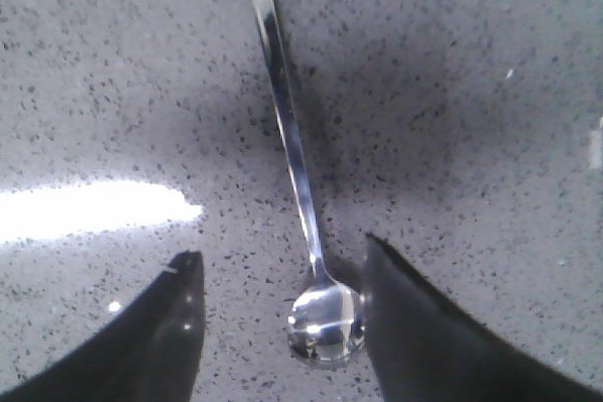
whats the distance to the spoon from the gripper fingers
[metres] 0.10
